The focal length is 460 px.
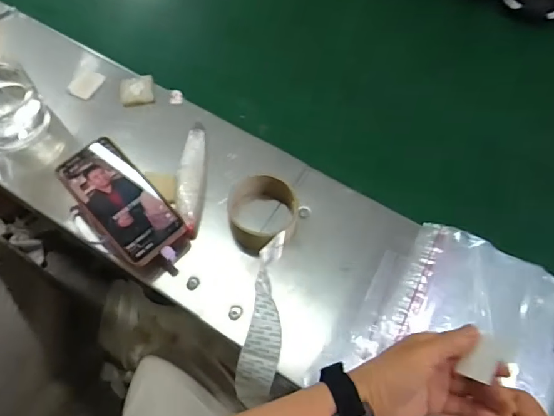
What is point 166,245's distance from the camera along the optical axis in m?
0.507

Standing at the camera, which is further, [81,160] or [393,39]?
[393,39]

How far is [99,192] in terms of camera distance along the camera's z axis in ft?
1.693

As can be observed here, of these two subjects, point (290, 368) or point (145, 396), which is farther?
point (145, 396)

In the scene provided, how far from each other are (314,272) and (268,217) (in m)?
0.085

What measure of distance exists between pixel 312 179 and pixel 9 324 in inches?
25.16

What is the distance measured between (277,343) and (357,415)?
128mm

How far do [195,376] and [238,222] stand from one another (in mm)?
223

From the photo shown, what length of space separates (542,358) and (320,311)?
22.7cm

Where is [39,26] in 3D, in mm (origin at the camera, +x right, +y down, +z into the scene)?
(-362, -277, 680)

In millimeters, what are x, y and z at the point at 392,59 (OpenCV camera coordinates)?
(176, -228, 724)

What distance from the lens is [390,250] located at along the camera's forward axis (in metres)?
0.556

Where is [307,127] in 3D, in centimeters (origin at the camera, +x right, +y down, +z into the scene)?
(5.1, -14.0, 80.8)

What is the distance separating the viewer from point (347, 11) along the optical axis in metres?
0.784

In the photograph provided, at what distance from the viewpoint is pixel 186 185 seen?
564 millimetres

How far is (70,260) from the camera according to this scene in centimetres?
122.1

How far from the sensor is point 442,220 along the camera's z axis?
0.615 m

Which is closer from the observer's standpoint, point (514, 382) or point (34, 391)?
point (514, 382)

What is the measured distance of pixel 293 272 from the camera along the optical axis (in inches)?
21.83

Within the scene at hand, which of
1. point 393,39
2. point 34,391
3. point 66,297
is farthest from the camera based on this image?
point 66,297

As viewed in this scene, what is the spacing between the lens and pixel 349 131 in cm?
76.2

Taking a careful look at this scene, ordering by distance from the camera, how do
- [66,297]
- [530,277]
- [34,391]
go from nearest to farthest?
1. [530,277]
2. [34,391]
3. [66,297]

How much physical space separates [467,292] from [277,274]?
209mm
